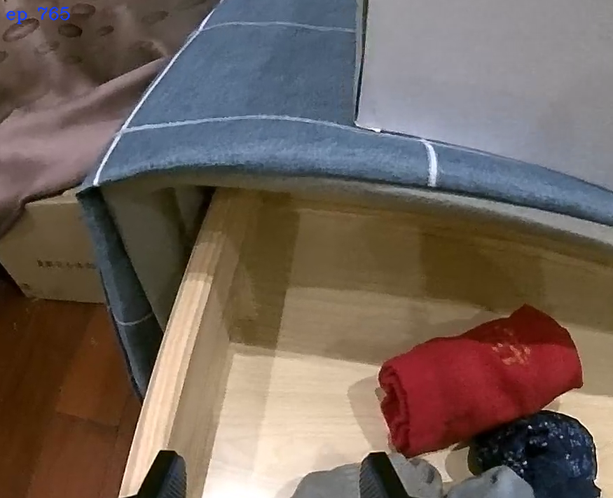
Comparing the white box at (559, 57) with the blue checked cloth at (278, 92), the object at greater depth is the blue checked cloth.
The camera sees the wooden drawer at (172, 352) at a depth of 18.3 cm.
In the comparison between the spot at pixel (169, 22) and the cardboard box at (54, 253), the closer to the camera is the spot at pixel (169, 22).
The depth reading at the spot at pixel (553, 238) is 16.2 cm.
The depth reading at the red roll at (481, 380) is 20.9 cm.
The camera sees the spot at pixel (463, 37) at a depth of 14.0 cm.
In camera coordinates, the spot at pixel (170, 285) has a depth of 24.1 cm.
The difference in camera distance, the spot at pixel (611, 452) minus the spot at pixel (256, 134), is 5.9 cm.
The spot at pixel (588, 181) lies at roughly 17.1 cm from the camera.
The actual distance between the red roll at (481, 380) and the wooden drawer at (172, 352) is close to 15.9 cm.
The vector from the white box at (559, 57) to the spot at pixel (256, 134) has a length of 12.5 cm.
